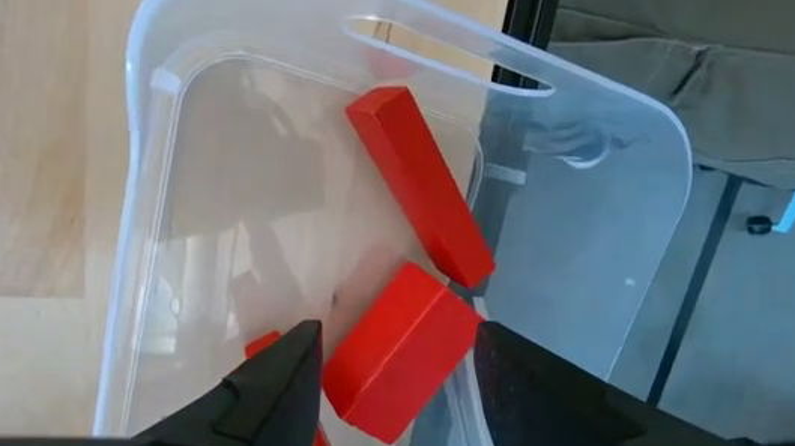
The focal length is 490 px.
| planar end effector move to the red bar at column 383, row 113 | 0.004 meters to the left and 0.047 meters up. |
| distance camera to the red bar at column 383, row 113 | 0.150 meters. |
